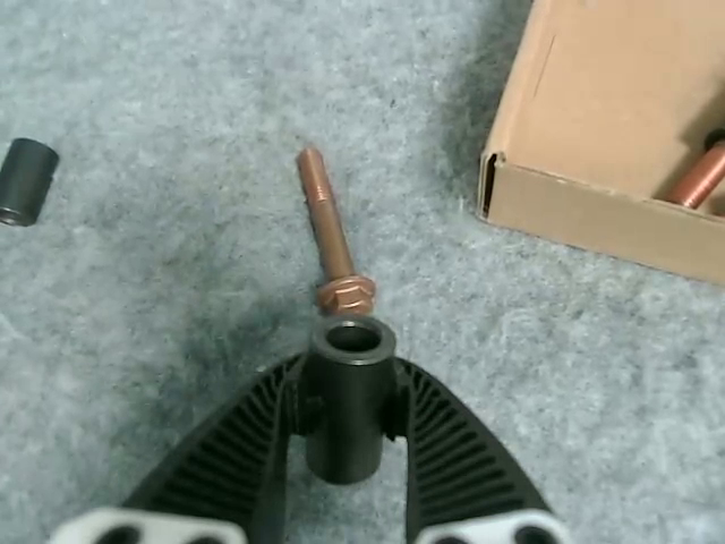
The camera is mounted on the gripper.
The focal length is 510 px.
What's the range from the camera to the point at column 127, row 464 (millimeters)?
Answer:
approximately 168 mm
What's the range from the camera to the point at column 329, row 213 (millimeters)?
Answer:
approximately 193 mm
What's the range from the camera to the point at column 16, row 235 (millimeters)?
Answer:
approximately 215 mm
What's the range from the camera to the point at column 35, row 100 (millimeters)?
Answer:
approximately 250 mm
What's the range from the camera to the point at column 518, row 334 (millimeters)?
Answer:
approximately 171 mm
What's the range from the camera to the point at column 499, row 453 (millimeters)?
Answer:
approximately 93 mm
